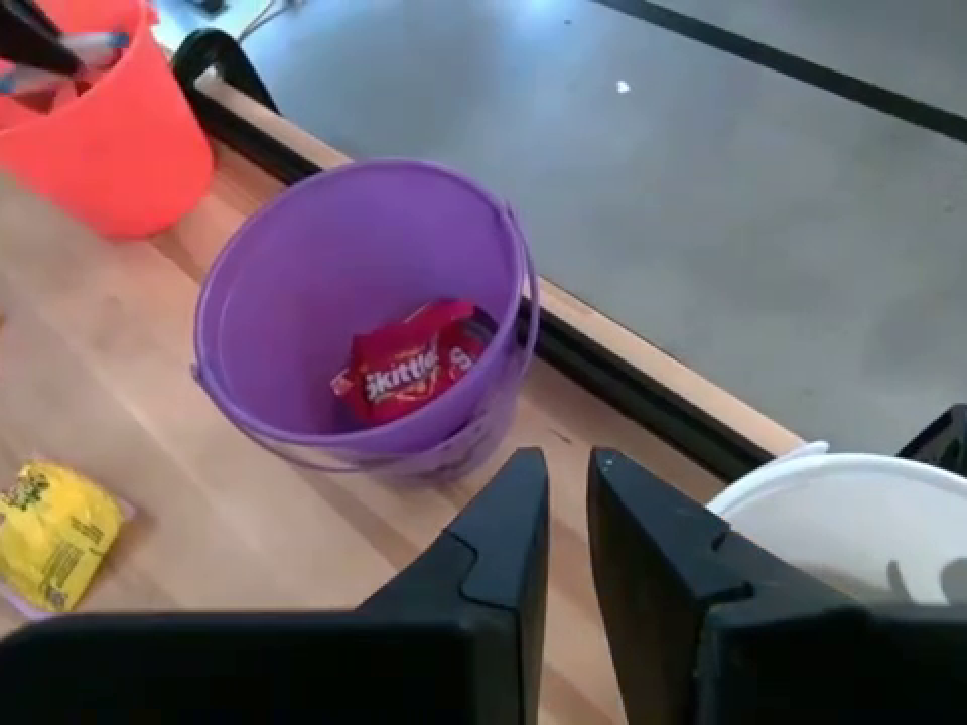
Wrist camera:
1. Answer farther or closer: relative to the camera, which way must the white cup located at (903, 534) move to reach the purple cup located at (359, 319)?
farther
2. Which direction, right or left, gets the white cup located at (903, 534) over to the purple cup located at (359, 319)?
left
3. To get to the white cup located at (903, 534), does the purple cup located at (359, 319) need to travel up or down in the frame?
down
